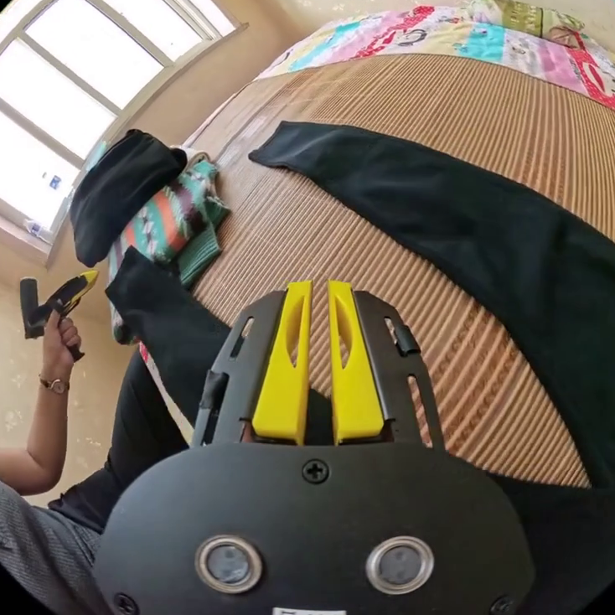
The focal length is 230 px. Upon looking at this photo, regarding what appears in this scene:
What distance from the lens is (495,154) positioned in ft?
0.59

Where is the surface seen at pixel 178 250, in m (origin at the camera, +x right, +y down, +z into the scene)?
(-0.205, -0.086, 0.332)

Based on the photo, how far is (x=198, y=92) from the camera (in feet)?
2.89

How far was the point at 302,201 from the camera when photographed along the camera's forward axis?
29.2 cm

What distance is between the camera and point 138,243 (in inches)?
13.75

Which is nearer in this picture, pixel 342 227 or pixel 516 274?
pixel 516 274

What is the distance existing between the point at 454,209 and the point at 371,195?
0.303ft

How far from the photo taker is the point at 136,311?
28.6 cm

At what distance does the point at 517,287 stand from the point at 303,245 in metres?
0.22

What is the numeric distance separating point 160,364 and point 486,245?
36.8cm

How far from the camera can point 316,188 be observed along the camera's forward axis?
0.946 ft

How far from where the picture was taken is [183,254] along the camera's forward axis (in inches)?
13.27

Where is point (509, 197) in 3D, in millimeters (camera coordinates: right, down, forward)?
(198, -104, 161)

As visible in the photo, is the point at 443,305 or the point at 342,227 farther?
the point at 342,227

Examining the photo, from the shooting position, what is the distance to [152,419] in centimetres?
34.8

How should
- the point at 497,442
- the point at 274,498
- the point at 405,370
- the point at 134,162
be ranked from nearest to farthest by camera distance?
1. the point at 274,498
2. the point at 405,370
3. the point at 497,442
4. the point at 134,162

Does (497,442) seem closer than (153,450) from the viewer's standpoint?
Yes

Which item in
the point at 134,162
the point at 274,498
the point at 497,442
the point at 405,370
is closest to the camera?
the point at 274,498

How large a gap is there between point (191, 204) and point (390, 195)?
0.30m

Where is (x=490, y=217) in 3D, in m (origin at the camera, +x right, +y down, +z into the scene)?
(0.170, -0.081, 0.167)

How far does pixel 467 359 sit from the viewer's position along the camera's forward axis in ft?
0.52

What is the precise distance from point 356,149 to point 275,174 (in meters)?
0.14

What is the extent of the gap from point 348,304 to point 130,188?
55.9cm
